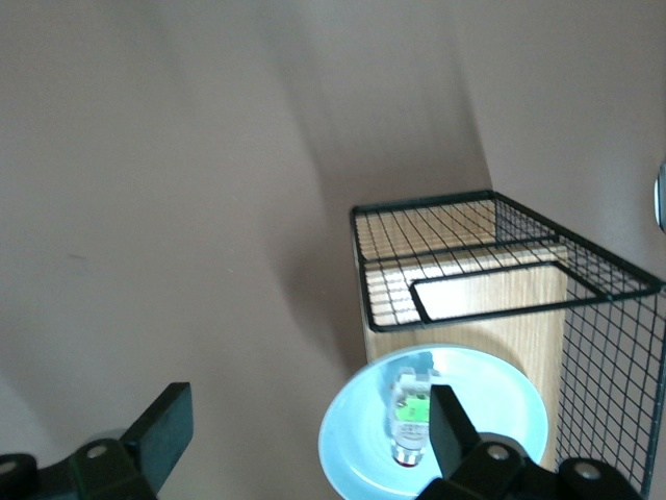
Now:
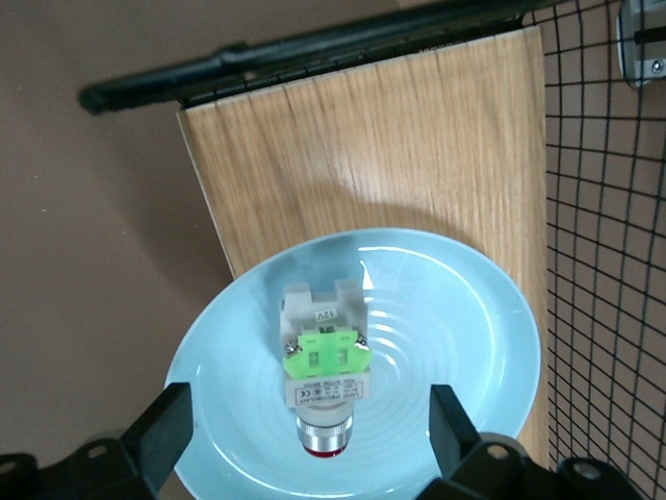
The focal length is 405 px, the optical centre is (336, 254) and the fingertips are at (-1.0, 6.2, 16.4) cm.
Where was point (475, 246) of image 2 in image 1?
[513, 359]
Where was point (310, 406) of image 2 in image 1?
[404, 436]
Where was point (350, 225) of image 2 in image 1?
[440, 339]
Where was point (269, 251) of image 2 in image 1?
[393, 348]
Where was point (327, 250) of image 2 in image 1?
[425, 351]
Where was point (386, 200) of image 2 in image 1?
[463, 326]
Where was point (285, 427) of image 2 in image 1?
[381, 445]
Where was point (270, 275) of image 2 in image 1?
[391, 360]
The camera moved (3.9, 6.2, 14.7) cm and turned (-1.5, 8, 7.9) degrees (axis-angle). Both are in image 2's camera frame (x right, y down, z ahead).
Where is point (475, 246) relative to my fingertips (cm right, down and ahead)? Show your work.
Same point in image 1: (513, 359)
Lens distortion: small
Corrected for the turn = (513, 359) rotated by (1.5, -8, -7.9) degrees = (460, 323)
Parallax in y = 323 - 246 = 77 px
Pixels from centre = 323 - 254 = 69 px
Depth = (focal length * move down - pixels from centre * move ahead) / parallax = (405 * 6.2 - 69 * 14.7) / 77 = (2511 - 1014.3) / 77 = 1496.7 / 77 = 19.4 cm
Right of the camera = (x - centre x) * depth / focal length = (475 - 336) * 19.4 / 405 = 6.7 cm
Down from the camera = (y - centre y) * depth / focal length = (246 - 254) * 19.4 / 405 = -0.4 cm
Offset = (right, down, depth) - fingertips = (6.7, -0.4, 19.4) - (-1.0, 6.2, 16.4) = (7.7, -6.6, 3.0) cm
Would the fingertips close on that exact spot? no
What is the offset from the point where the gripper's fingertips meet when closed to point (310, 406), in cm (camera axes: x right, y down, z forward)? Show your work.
Same point in image 1: (404, 436)
Lens distortion: small
Corrected for the turn = (404, 436) rotated by (1.5, -8, -7.9) degrees = (369, 414)
Parallax in x = 369 - 310 = 59 px
Pixels from centre = 369 - 336 = 33 px
Depth = (focal length * move right - pixels from centre * move ahead) / parallax = (405 * 3.9 - 33 * 14.7) / 59 = (1579.5 - 485.1) / 59 = 1094.4 / 59 = 18.5 cm
Right of the camera = (x - centre x) * depth / focal length = (310 - 336) * 18.5 / 405 = -1.2 cm
Down from the camera = (y - centre y) * depth / focal length = (406 - 254) * 18.5 / 405 = 6.9 cm
Offset = (right, down, depth) - fingertips = (-1.2, 6.9, 18.5) - (-1.0, 6.2, 16.4) = (-0.2, 0.7, 2.1) cm
Would the fingertips close on that exact spot? no
